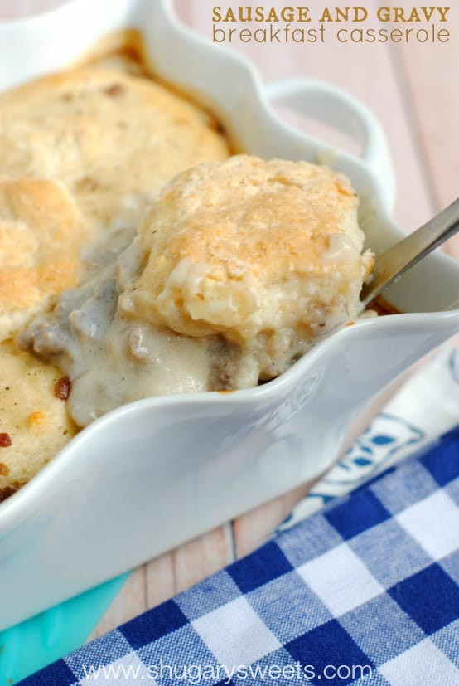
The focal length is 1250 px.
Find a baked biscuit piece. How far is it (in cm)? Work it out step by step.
Location: (251, 252)
Endpoints: (127, 287), (363, 235)
Apparent size = sqrt((363 - 127)^2 + (287 - 235)^2) = 242 px
Actual size: about 6.9 cm
Depth = focal length * actual size / apparent size = 1250 * 6.9 / 242 = 35.6 cm
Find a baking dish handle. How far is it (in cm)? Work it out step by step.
Location: (341, 121)
Endpoints: (282, 80), (394, 179)
Apparent size = sqrt((394 - 282)^2 + (179 - 80)^2) = 149 px
Actual size: about 5.7 cm
Depth = focal length * actual size / apparent size = 1250 * 5.7 / 149 = 47.8 cm
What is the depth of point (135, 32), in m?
0.516
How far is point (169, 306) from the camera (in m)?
0.348
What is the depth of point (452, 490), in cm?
42.3
